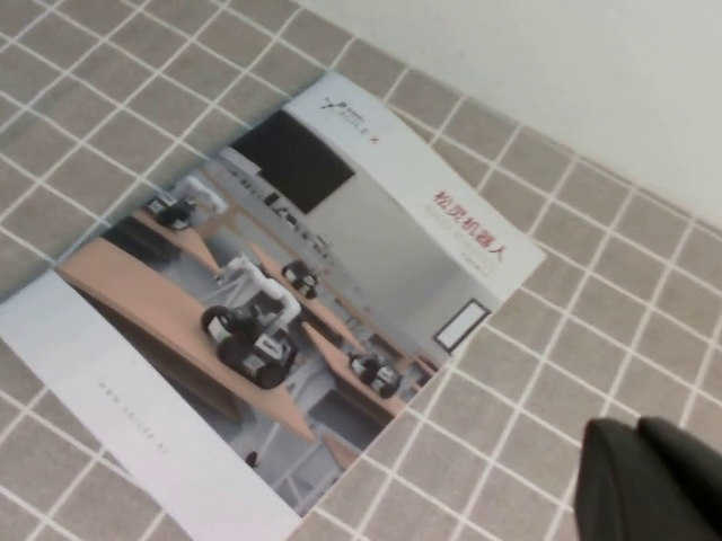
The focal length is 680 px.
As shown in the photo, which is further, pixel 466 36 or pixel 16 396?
pixel 466 36

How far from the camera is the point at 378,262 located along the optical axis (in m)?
0.458

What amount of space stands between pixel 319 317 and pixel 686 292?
267 mm

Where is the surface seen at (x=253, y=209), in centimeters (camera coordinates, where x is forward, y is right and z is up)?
(45.2, -7.0, 5.0)

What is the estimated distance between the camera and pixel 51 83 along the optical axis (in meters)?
0.477

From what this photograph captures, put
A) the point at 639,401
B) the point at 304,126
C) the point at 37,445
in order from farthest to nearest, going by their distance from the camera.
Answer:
the point at 304,126
the point at 639,401
the point at 37,445

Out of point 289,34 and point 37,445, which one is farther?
point 289,34

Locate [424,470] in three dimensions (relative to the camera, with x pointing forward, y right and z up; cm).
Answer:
(40.9, 3.9, -11.1)

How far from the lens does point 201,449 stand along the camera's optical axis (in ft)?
1.271

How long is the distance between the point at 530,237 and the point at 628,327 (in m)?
0.091

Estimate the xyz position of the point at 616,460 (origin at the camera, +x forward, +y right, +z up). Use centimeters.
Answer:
(9.9, 3.7, -2.5)

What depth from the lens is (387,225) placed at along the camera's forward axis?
18.52 inches

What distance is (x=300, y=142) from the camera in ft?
1.588

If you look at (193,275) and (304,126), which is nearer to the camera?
(193,275)

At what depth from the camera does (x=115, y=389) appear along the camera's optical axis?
39.1 centimetres

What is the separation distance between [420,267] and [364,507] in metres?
0.161

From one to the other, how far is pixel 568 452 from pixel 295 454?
0.171 m

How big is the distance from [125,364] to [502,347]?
0.236 meters

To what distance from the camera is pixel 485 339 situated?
1.486 feet

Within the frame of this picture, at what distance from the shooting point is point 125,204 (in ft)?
1.472

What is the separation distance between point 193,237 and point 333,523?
0.639 feet

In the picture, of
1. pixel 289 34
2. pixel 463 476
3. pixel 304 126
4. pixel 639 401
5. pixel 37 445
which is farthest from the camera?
pixel 289 34

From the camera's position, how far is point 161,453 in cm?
38.3
